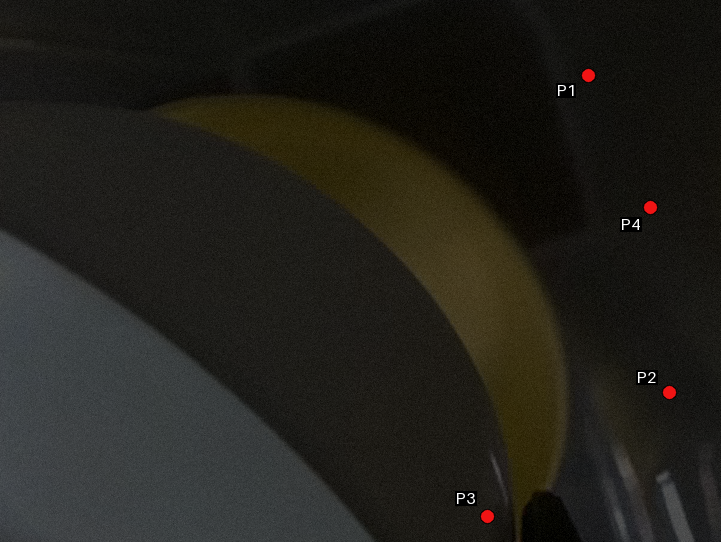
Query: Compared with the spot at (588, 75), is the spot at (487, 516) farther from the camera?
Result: No
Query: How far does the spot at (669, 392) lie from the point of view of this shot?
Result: 198 millimeters
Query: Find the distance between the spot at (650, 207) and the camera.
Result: 190 millimeters
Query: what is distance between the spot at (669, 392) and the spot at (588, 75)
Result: 86 millimeters
